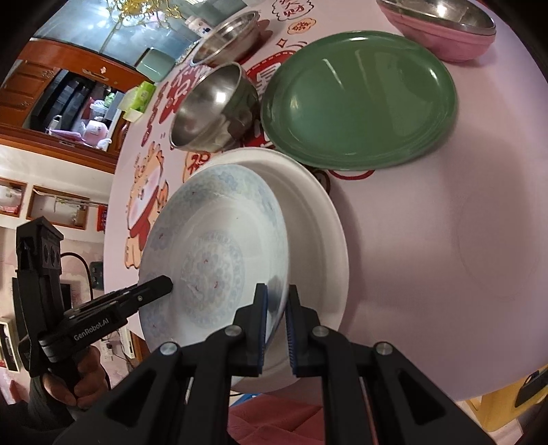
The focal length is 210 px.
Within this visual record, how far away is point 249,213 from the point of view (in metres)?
0.156

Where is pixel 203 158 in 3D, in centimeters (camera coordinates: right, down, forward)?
(-9.2, -10.0, 24.7)

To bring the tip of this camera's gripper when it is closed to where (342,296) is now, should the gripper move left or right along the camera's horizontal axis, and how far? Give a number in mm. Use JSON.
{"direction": "right", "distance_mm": 40}

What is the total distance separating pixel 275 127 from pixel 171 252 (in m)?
0.161

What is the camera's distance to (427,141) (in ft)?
0.322

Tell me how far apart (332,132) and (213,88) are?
0.151 m

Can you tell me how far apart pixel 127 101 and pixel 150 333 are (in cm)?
76.5

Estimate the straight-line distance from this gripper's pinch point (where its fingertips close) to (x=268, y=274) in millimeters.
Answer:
15

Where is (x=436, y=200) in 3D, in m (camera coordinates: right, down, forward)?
(0.107, -0.024, 0.107)

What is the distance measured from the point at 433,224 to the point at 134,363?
1.887 meters

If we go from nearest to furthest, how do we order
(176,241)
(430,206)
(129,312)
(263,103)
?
(430,206), (129,312), (263,103), (176,241)

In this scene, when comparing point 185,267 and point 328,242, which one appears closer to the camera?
point 328,242

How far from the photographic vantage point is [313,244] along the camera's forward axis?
133 mm

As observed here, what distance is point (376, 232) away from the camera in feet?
0.423

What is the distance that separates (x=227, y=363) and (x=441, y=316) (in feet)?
0.421

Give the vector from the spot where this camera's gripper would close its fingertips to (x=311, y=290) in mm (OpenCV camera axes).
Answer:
(22, -2, 0)

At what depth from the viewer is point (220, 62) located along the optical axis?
243 millimetres

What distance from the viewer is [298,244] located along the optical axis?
0.446ft

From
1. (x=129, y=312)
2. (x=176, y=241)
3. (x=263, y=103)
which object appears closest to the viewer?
(x=129, y=312)

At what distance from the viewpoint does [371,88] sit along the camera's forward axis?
0.129 m

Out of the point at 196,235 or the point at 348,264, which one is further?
the point at 196,235

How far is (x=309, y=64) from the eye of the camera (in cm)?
15.9

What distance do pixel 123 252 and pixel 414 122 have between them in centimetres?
53.8

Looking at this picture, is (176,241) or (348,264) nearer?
(348,264)

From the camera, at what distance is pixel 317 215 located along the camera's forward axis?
134 mm

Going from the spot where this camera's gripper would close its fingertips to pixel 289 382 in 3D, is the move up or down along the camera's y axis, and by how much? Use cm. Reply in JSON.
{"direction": "down", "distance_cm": 6.9}

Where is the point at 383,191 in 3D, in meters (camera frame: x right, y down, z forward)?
(0.075, -0.031, 0.129)
